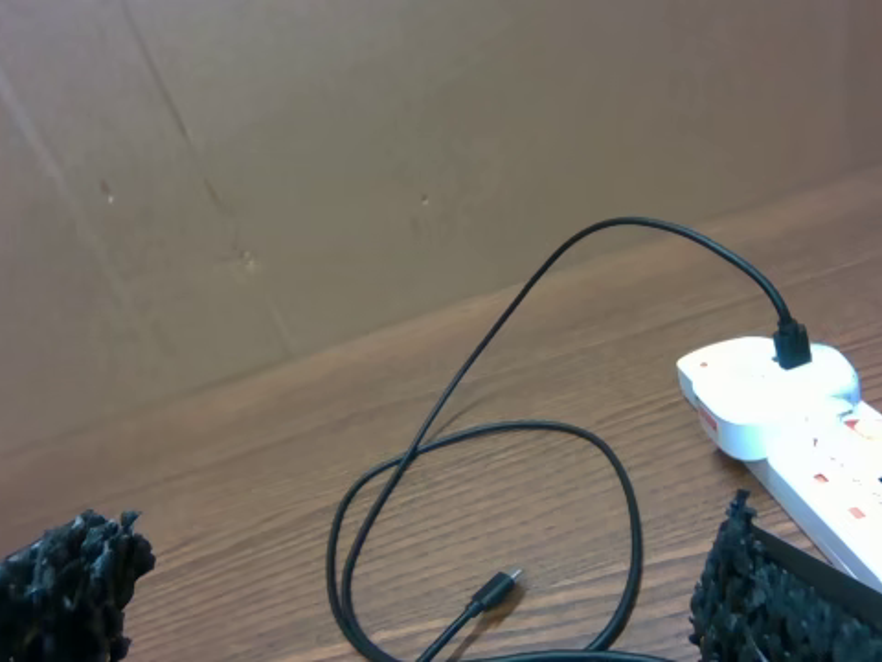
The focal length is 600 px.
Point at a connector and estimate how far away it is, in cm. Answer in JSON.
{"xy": [792, 346], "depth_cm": 28.8}
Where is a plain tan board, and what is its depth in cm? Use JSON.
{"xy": [425, 131], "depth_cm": 56.9}
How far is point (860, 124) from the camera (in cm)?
57.5
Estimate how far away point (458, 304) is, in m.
0.631
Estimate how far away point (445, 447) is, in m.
0.424
